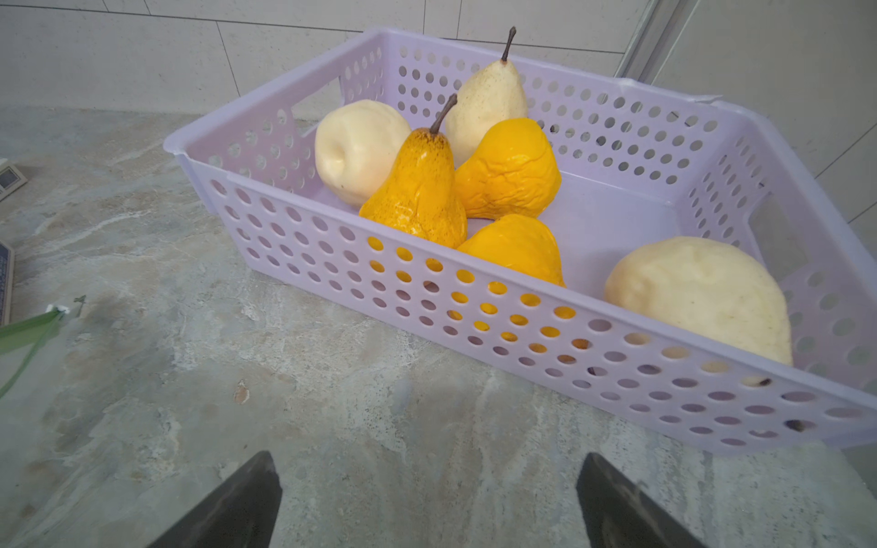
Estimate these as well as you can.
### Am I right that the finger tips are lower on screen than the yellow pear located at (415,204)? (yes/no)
yes

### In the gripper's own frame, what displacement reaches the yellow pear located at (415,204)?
left 0.7 cm, then up 5.0 cm, then forward 11.3 cm

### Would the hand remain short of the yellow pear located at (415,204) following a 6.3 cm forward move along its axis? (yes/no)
yes

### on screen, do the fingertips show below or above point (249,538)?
above

